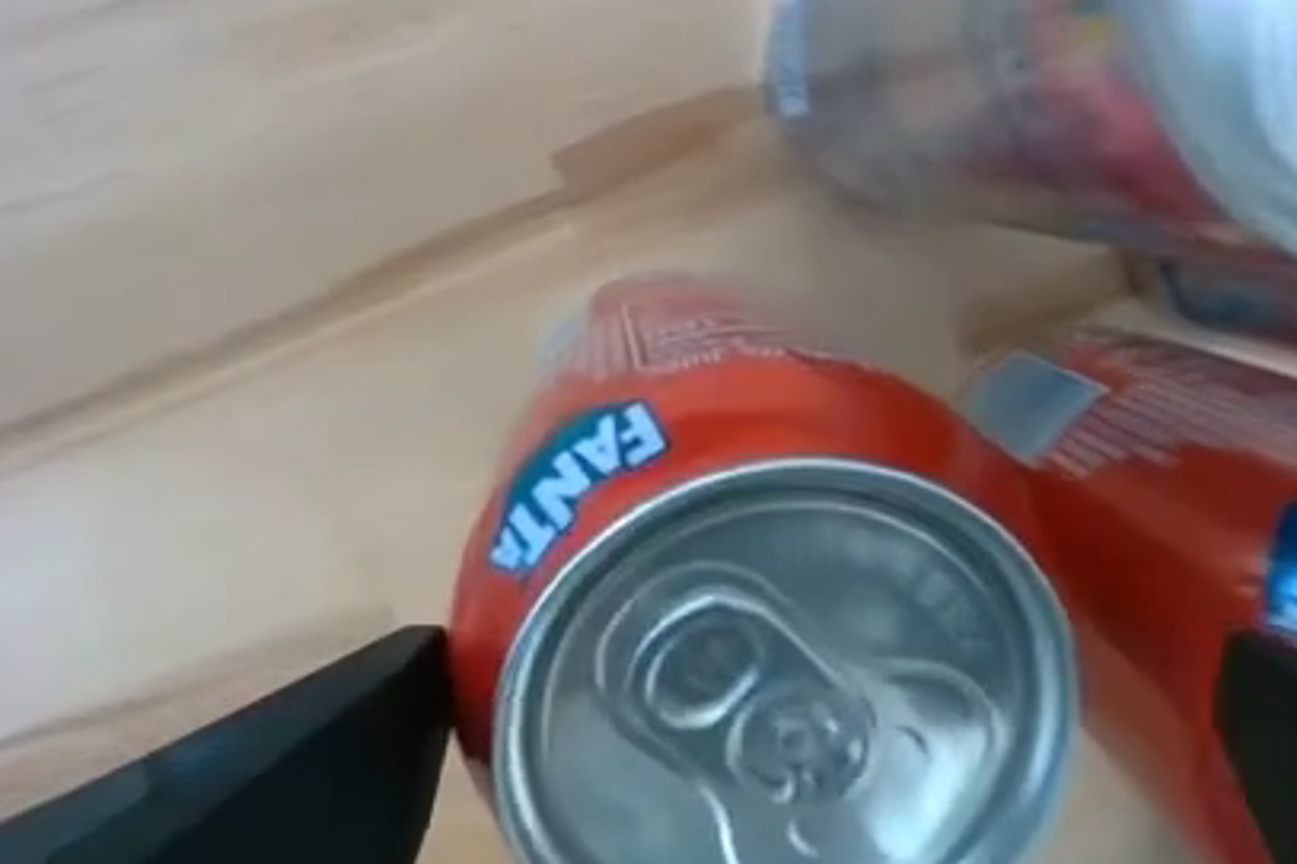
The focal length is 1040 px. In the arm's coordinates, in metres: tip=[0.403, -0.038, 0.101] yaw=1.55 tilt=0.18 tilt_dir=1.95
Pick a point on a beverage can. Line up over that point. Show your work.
Beverage can: at (769, 648)
Going straight down, the gripper lands at: (840, 675)
Gap right in the image ≈ -0.011 m
Gap up in the image ≈ 0.011 m
Image right, in the arm's axes = (cos(yaw), sin(yaw)) = (cos(1.55), sin(1.55)) = (0.021, 1.000)
Image up, in the arm's axes = (-sin(yaw), cos(yaw)) = (-1.000, 0.021)
Move = gap right × image right + gap up × image up = -0.011 × (0.021, 1.000) + 0.011 × (-1.000, 0.021) = (-0.011, -0.011) m
New position = tip + move = (0.403, -0.038) + (-0.011, -0.011) = (0.392, -0.049) m
Length of the move = √((-0.011)² + (-0.011)²) = 0.016 m
Lined up to begin with (within 0.02 m)? 0.016 < 0.02, so yes
